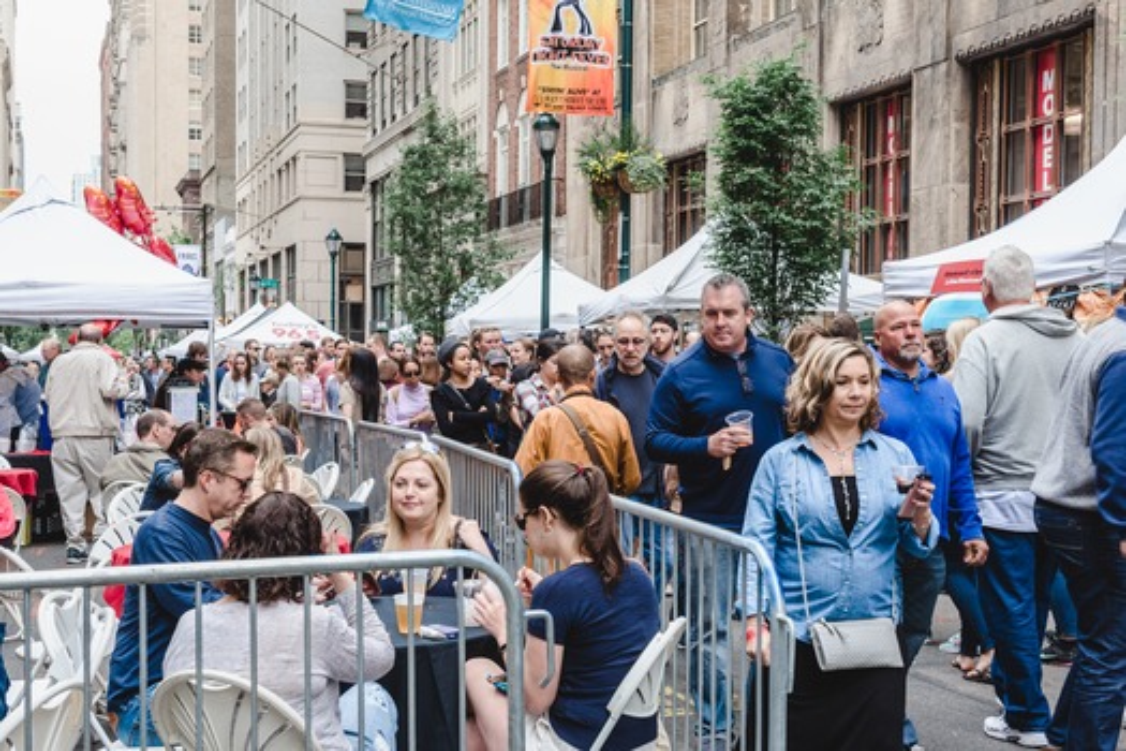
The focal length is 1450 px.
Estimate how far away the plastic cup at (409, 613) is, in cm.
532.4
